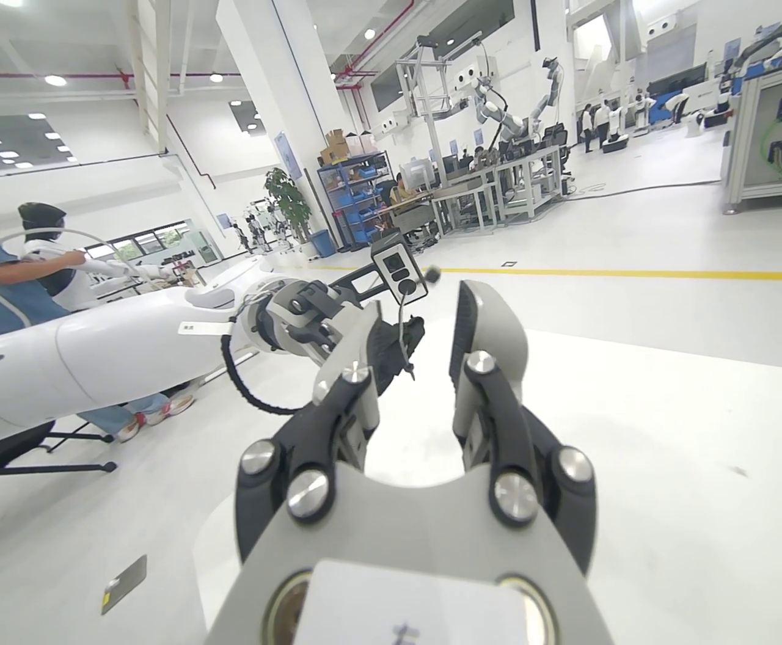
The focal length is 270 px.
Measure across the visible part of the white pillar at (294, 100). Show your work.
Actual span ≈ 129.3 cm
Edges: (260, 115), (333, 84)
Span in pixels = √((333 - 260)² + (115 - 84)²) = 79 px
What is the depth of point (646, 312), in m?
1.536
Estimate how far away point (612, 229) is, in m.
2.659
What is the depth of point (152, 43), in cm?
410.9
